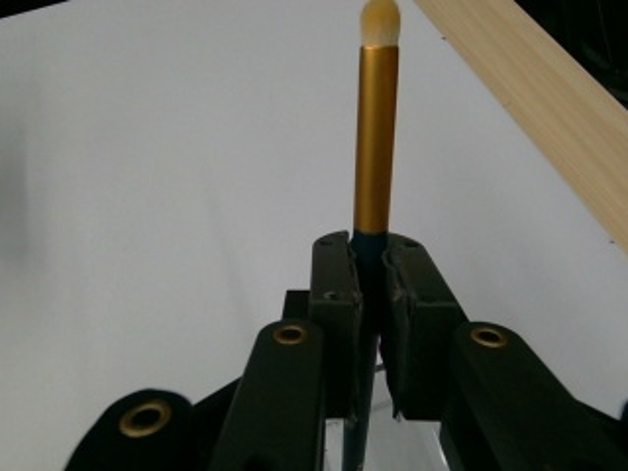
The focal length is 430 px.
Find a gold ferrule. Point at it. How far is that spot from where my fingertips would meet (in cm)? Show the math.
Where the fingertips would meet: pixel (355, 260), depth ≈ 11.2 cm
Gold ferrule: pixel (377, 57), depth ≈ 8.6 cm
Ahead = object depth − fingertip depth = 8.6 − 11.2 = -2.6 cm
Right of the fingertips ≈ 0.3 cm
Down from the fingertips ≈ -4.2 cm
Distance = √(ahead² + right² + down²) = √((-2.6)² + 0.3² + (-4.2)²) = 4.9 cm
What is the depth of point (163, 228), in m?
0.275
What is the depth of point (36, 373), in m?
0.236
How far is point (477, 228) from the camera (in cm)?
26.0
